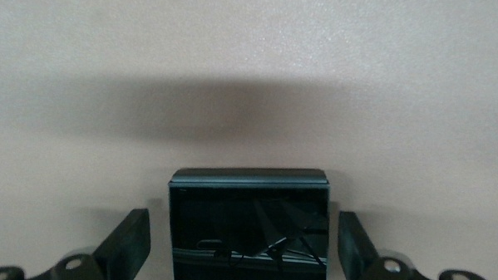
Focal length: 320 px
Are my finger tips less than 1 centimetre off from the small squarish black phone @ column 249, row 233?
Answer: No.
